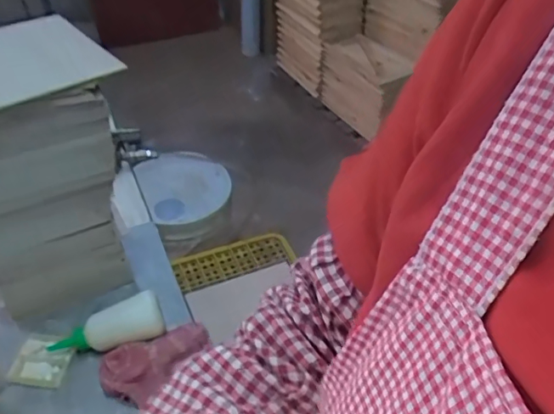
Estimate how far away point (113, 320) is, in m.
0.68
